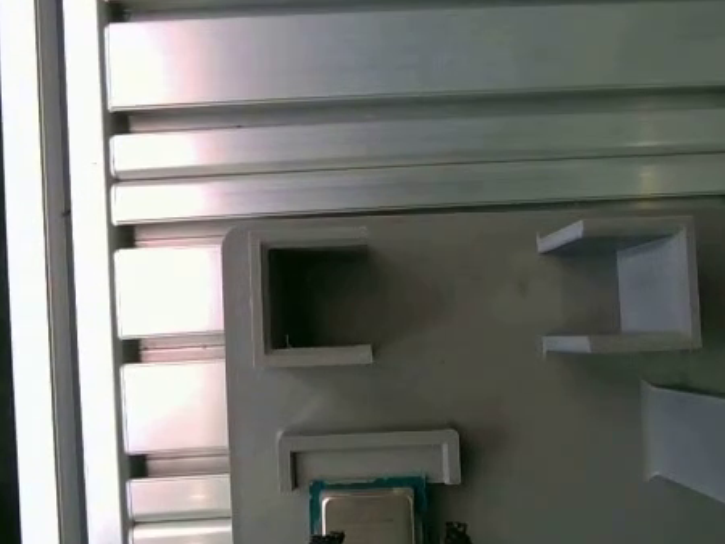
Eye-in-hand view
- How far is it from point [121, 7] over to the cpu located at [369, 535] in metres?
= 0.204
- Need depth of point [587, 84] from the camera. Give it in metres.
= 0.234
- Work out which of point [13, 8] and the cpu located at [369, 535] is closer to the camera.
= cpu located at [369, 535]
